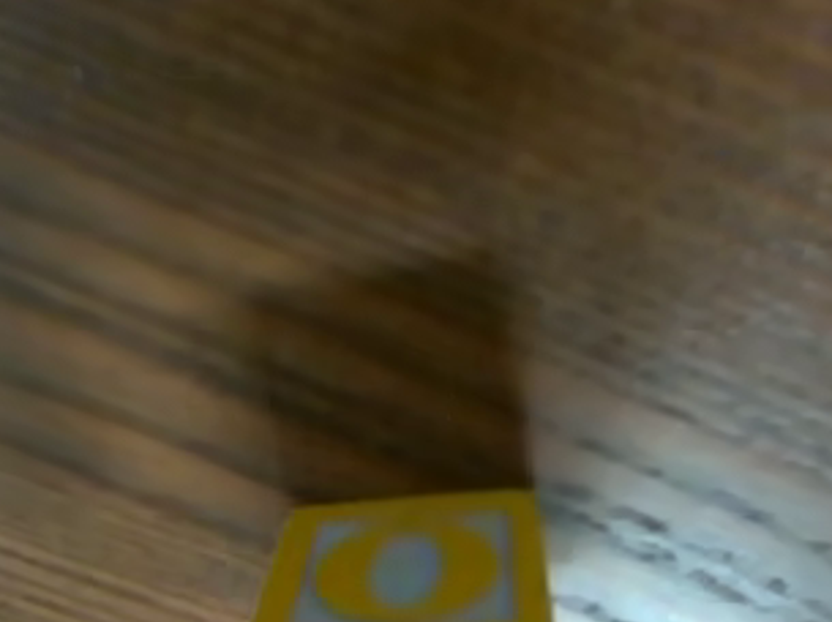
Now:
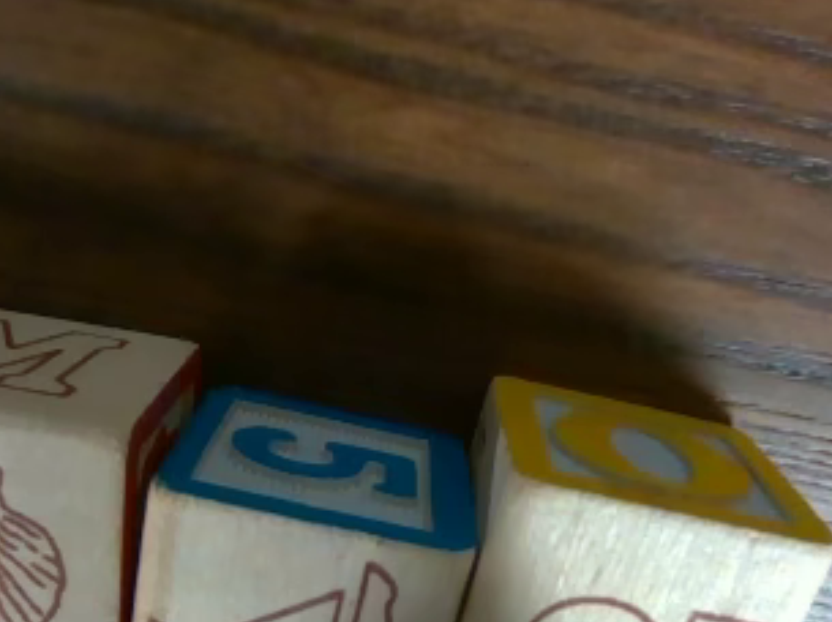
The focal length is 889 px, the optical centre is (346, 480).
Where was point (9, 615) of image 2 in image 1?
out of view
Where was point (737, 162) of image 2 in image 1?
out of view
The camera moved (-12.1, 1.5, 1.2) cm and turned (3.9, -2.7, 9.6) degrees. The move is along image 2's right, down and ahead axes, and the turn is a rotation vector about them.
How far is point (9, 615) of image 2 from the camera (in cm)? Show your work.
Same point in image 1: out of view, so can't triangulate
Estimated depth ≈ 8.4 cm
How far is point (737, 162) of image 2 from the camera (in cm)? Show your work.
Same point in image 1: out of view, so can't triangulate
Estimated depth ≈ 9.1 cm
